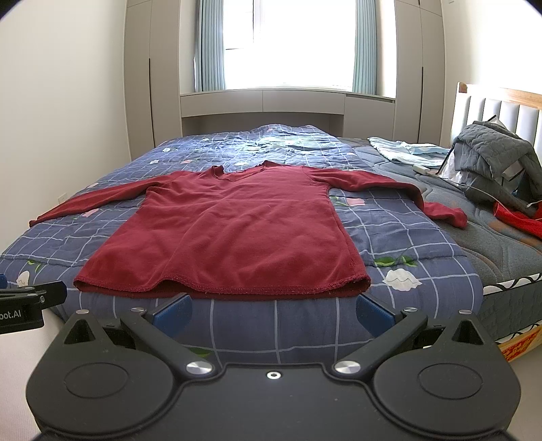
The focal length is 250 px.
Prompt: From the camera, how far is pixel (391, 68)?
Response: Close to 177 cm.

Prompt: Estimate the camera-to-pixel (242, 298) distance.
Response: 26 cm or so.

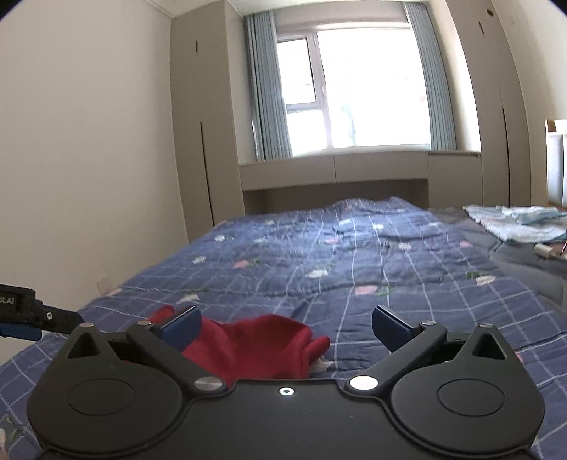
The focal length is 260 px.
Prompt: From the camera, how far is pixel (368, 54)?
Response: Close to 201 cm.

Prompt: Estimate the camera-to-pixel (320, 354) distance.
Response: 29 cm or so.

